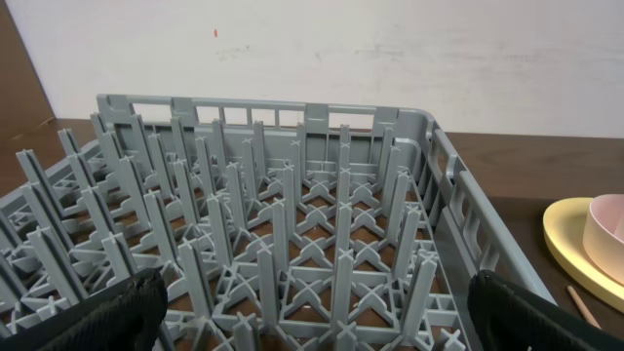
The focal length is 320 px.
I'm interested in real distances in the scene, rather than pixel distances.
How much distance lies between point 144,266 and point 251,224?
0.357 ft

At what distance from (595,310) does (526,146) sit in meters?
0.35

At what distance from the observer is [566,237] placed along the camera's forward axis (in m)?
0.33

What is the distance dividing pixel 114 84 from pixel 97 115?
8.01 inches

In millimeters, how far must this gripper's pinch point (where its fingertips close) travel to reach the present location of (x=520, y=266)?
159

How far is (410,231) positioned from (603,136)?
587 millimetres

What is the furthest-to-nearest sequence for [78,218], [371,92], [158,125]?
[371,92] > [158,125] > [78,218]

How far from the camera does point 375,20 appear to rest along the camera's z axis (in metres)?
0.51

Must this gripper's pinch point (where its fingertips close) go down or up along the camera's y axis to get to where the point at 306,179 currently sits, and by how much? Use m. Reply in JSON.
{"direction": "up", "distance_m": 0.029}

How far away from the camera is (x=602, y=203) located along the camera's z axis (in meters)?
0.32

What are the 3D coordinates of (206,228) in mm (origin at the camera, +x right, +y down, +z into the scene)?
(-115, 56, 336)

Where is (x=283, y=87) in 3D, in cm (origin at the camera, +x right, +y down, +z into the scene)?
(-5.7, -16.1, 57.3)

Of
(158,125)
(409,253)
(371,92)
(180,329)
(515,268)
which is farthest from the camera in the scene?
(371,92)

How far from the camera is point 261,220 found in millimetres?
355

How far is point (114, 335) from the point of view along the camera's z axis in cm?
7.6

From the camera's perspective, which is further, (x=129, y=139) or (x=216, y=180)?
(x=129, y=139)

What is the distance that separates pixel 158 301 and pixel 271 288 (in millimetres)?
131

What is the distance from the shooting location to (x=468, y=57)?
20.90 inches

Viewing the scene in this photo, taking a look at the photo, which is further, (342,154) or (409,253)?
(342,154)

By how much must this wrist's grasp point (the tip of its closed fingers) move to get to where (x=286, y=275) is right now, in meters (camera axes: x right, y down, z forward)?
(-0.025, 0.055, 0.189)

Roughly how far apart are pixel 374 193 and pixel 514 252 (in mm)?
219

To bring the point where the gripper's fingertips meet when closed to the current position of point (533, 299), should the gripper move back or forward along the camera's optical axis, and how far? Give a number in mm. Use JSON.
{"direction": "back", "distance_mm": 22}

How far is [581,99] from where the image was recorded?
55.8cm

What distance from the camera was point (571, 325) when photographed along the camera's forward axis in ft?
0.20

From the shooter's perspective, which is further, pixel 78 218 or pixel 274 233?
pixel 78 218

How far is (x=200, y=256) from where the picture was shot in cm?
22.2

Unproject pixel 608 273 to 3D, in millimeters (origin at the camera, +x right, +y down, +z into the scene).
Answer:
(277, 92, 295)
